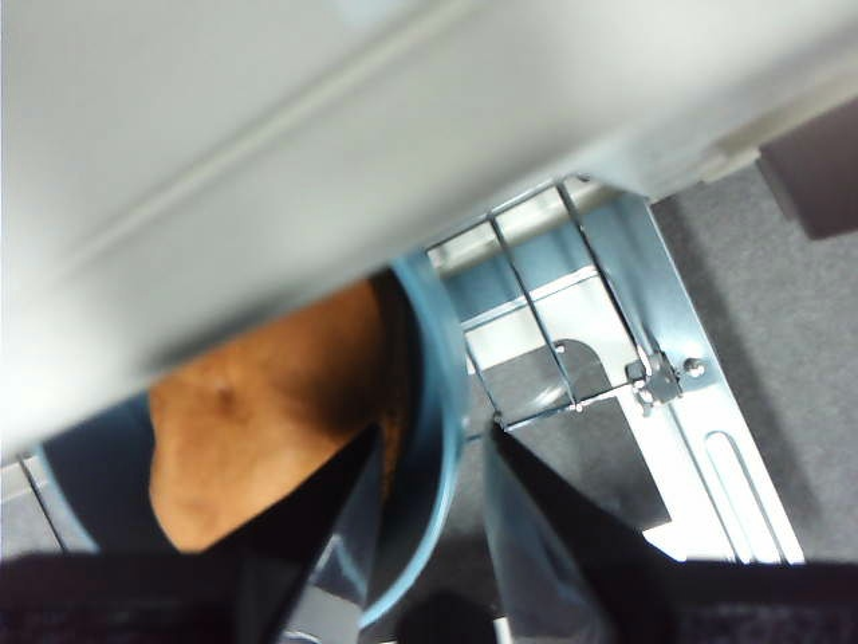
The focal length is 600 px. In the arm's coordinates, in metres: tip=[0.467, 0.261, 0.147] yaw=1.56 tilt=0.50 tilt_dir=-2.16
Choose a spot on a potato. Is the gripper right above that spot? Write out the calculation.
Potato: at (268, 409)
Spot straight below the gripper: (439, 436)
Error right in the picture ~ -0.031 m
Error up in the picture ~ 0.008 m
Picture right, in the arm's axes = (cos(yaw), sin(yaw)) = (cos(1.56), sin(1.56)) = (0.011, 1.000)
Picture up, in the arm's axes = (-sin(yaw), cos(yaw)) = (-1.000, 0.011)
Move = error right * picture right + error up * picture up = -0.031 * (0.011, 1.000) + 0.008 * (-1.000, 0.011) = (-0.008, -0.031) m
Target = tip + move = (0.467, 0.261) + (-0.008, -0.031) = (0.459, 0.230) m
Distance to move = sqrt((-0.008)**2 + (-0.031)**2) = 0.032 m
Lined up (within 0.02 m)? 0.032 >= 0.02, so no
